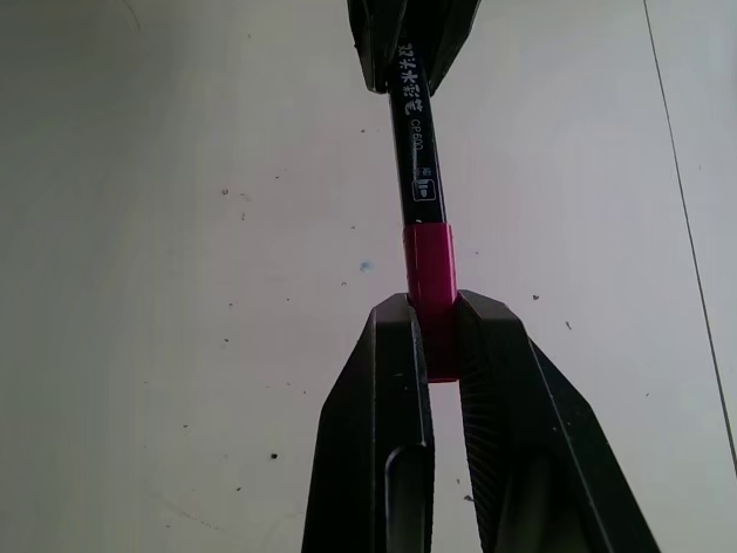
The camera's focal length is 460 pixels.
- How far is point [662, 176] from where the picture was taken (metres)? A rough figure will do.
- 0.26 m
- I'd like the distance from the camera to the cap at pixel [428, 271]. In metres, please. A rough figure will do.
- 0.10 m
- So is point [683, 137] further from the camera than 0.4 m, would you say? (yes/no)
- no
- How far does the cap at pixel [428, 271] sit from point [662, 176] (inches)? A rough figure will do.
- 9 in
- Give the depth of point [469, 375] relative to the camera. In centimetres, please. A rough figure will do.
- 8 cm
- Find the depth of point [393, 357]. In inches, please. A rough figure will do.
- 3 in
